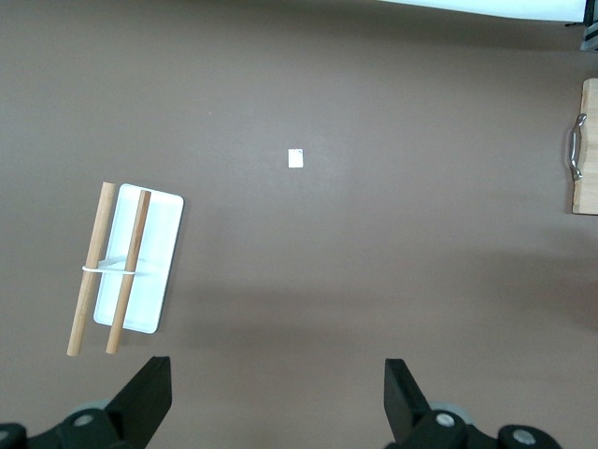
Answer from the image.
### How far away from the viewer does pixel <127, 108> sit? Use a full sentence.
Measured from the camera, pixel <127, 108> is 23.7 in away.

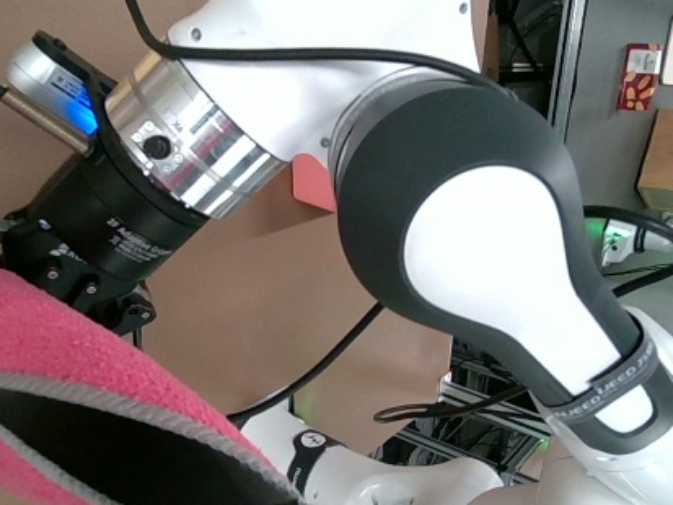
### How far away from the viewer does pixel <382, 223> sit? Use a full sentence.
Measured from the camera, pixel <382, 223> is 11.6 in away.

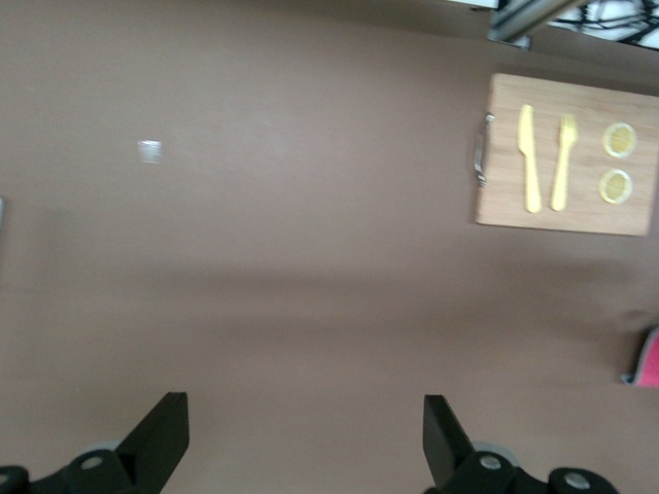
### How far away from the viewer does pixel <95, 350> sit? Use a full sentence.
Measured from the camera, pixel <95, 350> is 23.0 in away.

